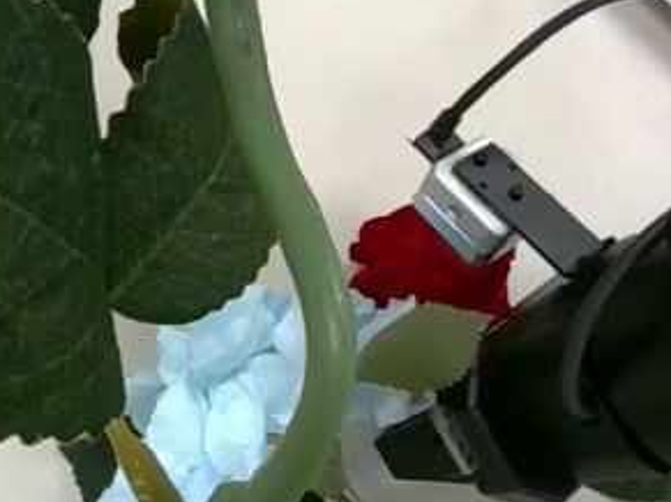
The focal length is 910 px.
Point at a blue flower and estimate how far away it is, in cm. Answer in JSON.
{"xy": [217, 399], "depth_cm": 34.1}
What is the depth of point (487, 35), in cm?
60.0
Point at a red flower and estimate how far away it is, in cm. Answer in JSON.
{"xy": [397, 254], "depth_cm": 43.4}
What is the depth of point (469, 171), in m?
0.352
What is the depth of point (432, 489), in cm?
42.8
